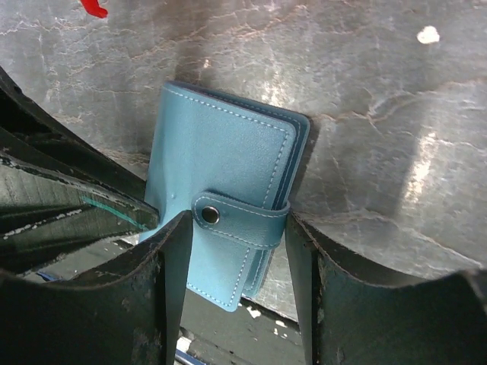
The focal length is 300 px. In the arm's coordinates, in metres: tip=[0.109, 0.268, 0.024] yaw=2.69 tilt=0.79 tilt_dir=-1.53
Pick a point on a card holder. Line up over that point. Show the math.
Card holder: at (225, 156)
Spot straight below the gripper: (237, 218)
Offset right in the picture ≈ -0.003 m
Offset up in the picture ≈ 0.032 m
Picture right, in the arm's axes = (cos(yaw), sin(yaw)) = (cos(2.69), sin(2.69)) = (-0.900, 0.436)
Picture up, in the arm's axes = (-sin(yaw), cos(yaw)) = (-0.436, -0.900)
Move = offset right · picture right + offset up · picture up = -0.003 · (-0.900, 0.436) + 0.032 · (-0.436, -0.900) = (-0.011, -0.030) m
New position = tip + move = (0.109, 0.268) + (-0.011, -0.030) = (0.098, 0.238) m
Distance to move = √((-0.011)² + (-0.030)²) = 0.032 m
Lined up before the move (within 0.02 m)? 0.032 ≥ 0.02, so no
